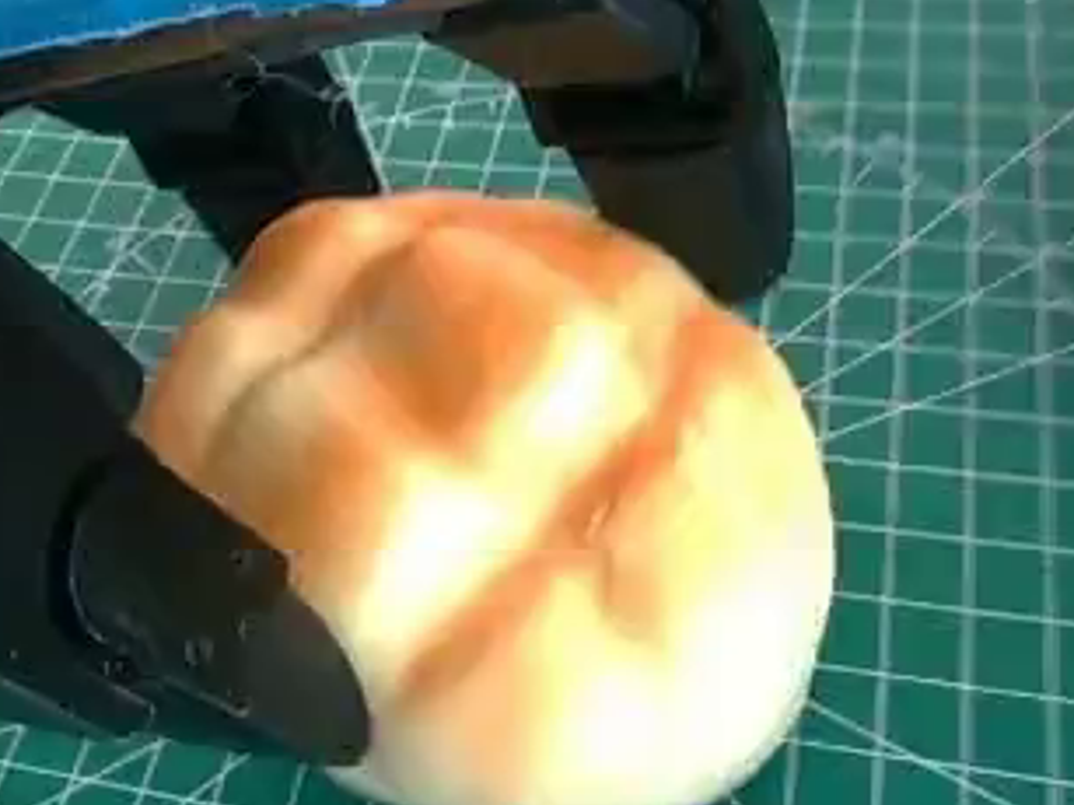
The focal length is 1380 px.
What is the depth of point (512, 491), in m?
0.129
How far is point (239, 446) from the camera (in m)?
0.130
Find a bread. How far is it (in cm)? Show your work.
Pixel: (533, 474)
Edge pixels: (347, 201), (698, 803)
Size in pixels = √((698 − 347)² + (803 − 201)²) = 697 px
True size ≈ 6.9 cm
Distance from the camera = focal length × true size / size in pixels = 1380 × 6.9 / 697 = 13.7 cm
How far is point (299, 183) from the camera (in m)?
0.149
